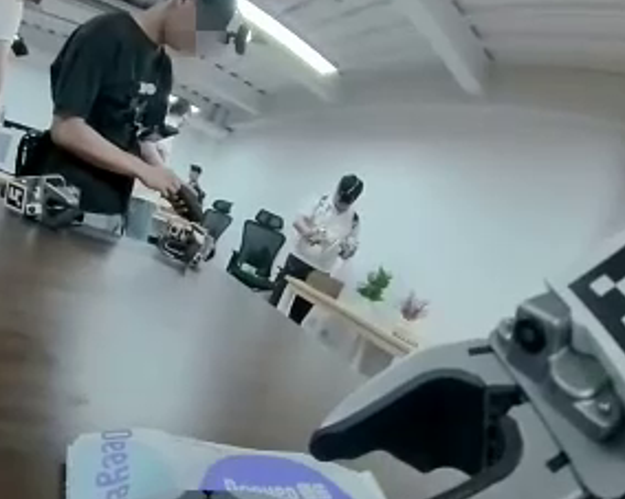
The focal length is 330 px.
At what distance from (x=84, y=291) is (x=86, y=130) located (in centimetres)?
61.3

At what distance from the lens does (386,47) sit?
3090 millimetres

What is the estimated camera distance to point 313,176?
3.86 meters

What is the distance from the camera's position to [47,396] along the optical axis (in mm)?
157

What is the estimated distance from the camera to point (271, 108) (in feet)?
15.74

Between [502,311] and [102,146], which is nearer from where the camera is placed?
[102,146]

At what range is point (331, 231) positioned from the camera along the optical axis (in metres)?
2.54

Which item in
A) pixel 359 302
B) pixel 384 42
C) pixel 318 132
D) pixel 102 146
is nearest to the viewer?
pixel 102 146

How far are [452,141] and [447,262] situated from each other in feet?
3.28

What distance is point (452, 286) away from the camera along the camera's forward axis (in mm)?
2503

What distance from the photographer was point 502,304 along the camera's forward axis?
2233 mm

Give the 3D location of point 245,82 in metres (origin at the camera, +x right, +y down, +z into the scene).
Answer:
(-0.858, -2.503, 4.800)

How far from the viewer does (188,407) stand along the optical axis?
0.783ft

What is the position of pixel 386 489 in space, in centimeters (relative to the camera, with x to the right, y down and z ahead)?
(8.1, 21.1, 26.3)

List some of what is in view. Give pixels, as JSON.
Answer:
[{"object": "pack", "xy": [113, 464]}]

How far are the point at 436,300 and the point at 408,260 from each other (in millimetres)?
409

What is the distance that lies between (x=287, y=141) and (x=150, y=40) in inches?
140.37

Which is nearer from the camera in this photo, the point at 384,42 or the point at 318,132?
the point at 384,42
